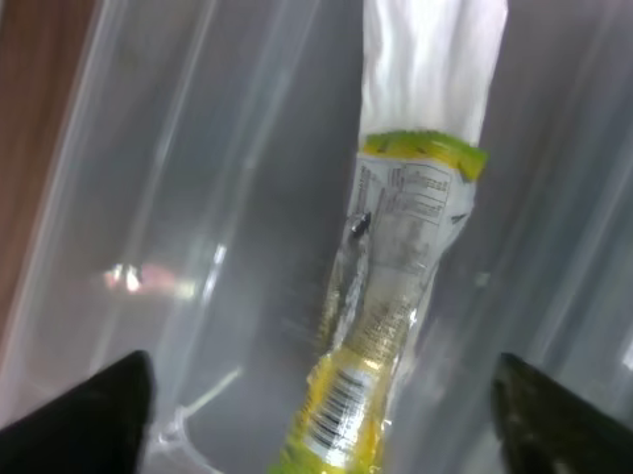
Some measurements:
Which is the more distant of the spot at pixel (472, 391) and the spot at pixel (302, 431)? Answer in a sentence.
That's the spot at pixel (472, 391).
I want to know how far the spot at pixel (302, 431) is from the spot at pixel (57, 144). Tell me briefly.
roughly 20.0 centimeters
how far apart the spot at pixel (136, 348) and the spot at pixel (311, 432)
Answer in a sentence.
They're about 12.1 centimeters apart.
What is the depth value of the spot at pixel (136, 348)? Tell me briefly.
22.7 centimeters from the camera.
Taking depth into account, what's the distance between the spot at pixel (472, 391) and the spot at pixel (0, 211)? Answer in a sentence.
My estimate is 27.4 centimeters.
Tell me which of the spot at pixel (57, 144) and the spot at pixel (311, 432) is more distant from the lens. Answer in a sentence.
The farther one is the spot at pixel (57, 144).
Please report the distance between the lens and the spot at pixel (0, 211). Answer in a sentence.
That's 24.9 centimeters.
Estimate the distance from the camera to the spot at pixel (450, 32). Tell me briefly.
15.6 centimeters.
